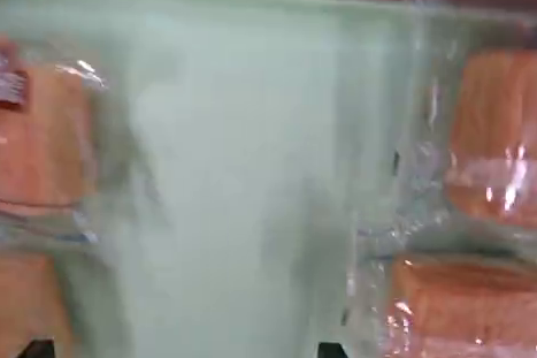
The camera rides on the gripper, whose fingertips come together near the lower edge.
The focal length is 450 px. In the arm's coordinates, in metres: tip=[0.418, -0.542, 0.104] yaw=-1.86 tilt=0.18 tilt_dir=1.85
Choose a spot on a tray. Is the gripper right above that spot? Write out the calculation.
Tray: pixel (222, 210)
Spot straight below the gripper: (228, 251)
Error right in the picture: about -0.003 m
Error up in the picture: about 0.025 m
Picture right, in the arm's axes = (cos(yaw), sin(yaw)) = (cos(-1.86), sin(-1.86)) = (-0.285, -0.958)
Picture up, in the arm's axes = (-sin(yaw), cos(yaw)) = (0.958, -0.285)
Move = error right * picture right + error up * picture up = -0.003 * (-0.285, -0.958) + 0.025 * (0.958, -0.285) = (0.025, -0.004) m
Target = tip + move = (0.418, -0.542) + (0.025, -0.004) = (0.443, -0.546) m
Distance to move = sqrt(0.025^2 + (-0.004)^2) = 0.025 m
Lined up (within 0.02 m)? 0.025 >= 0.02, so no
